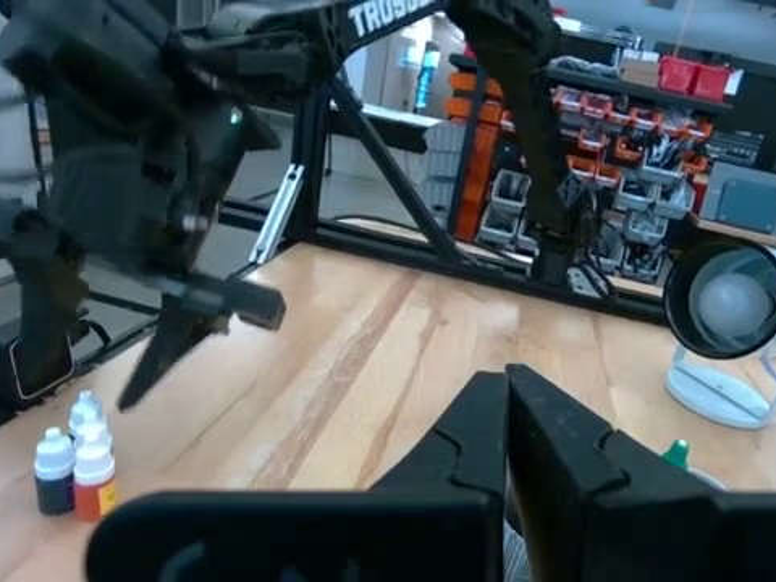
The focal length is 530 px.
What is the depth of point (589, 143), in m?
2.179
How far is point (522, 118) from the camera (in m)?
0.582
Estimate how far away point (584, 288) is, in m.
0.727
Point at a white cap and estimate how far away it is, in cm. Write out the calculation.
Position in the image: (54, 453)
Endpoints: (54, 427), (54, 479)
Apparent size = 479 − 427 = 52 px
Actual size ≈ 2.7 cm
Distance from the camera = focal length × actual size / apparent size = 530 × 2.7 / 52 = 27.5 cm
